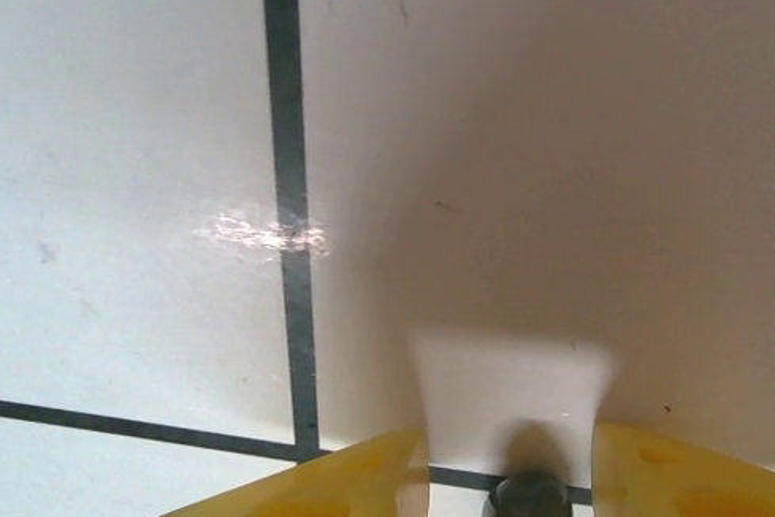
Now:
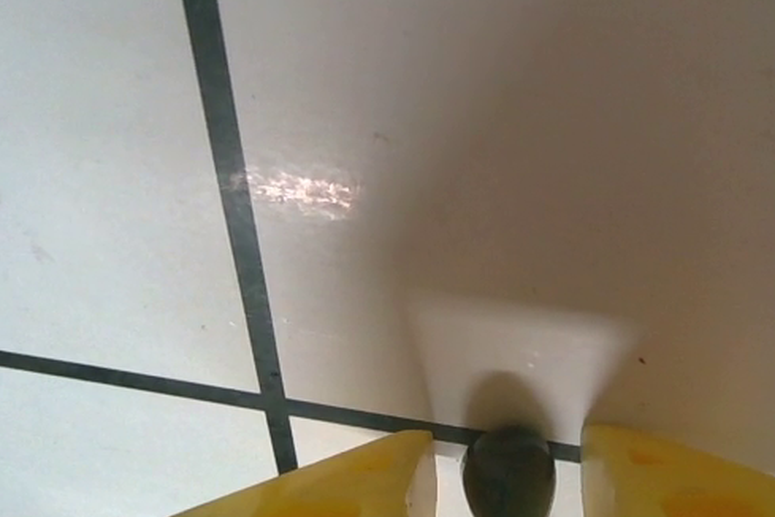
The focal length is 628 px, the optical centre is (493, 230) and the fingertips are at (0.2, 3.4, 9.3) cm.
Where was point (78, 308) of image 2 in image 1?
[117, 361]
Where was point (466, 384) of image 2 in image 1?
[492, 433]
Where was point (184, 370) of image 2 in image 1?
[218, 422]
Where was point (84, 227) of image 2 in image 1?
[136, 283]
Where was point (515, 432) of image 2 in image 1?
[536, 477]
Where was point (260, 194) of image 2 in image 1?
[319, 254]
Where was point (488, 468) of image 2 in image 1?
[512, 513]
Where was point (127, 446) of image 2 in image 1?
[146, 500]
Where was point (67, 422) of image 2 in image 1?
[86, 476]
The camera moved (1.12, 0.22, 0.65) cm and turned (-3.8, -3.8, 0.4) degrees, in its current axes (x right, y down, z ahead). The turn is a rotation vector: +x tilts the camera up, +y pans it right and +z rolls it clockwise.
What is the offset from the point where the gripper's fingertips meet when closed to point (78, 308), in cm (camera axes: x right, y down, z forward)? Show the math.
Match in image 1: (117, 361)
Lens distortion: small
Corrected for the turn = (117, 361) rotated by (3.8, 3.8, -0.4) degrees = (176, 317)
Disparity in x = 176 − 78 = 98 px
Pixels from centre = 176 − 493 = -317 px
Depth = (focal length × move right − pixels from centre × move ahead) ÷ disparity = (628 × 1.12 − (-317) × 0.65) ÷ 98 = (703.36 − (-206.05)) ÷ 98 = 909.41 ÷ 98 = 9.3 cm
Right of the camera = (x − centre x) × depth ÷ focal length = (78 − 493) × 9.3 ÷ 628 = -6.1 cm
Down from the camera = (y − centre y) × depth ÷ focal length = (308 − 230) × 9.3 ÷ 628 = 1.2 cm
Offset = (right, down, depth) − fingertips = (-6.1, 1.2, 9.3) − (0.2, 3.4, 9.3) = (-6.3, -2.2, 0.0) cm
Would the fingertips close on that exact spot? no
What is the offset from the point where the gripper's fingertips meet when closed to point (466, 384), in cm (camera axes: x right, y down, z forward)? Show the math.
Match in image 1: (492, 433)
Lens distortion: small
Corrected for the turn = (492, 433) rotated by (3.8, 3.8, -0.4) degrees = (535, 388)
Disparity in x = 535 − 466 = 69 px
Pixels from centre = 535 − 493 = 42 px
Depth = (focal length × move right − pixels from centre × move ahead) ÷ disparity = (628 × 1.12 − 42 × 0.65) ÷ 69 = (703.36 − 27.3) ÷ 69 = 676.06 ÷ 69 = 9.8 cm
Right of the camera = (x − centre x) × depth ÷ focal length = (466 − 493) × 9.8 ÷ 628 = -0.4 cm
Down from the camera = (y − centre y) × depth ÷ focal length = (384 − 230) × 9.8 ÷ 628 = 2.4 cm
Offset = (right, down, depth) − fingertips = (-0.4, 2.4, 9.8) − (0.2, 3.4, 9.3) = (-0.6, -1.0, 0.5) cm
Would the fingertips close on that exact spot? maybe
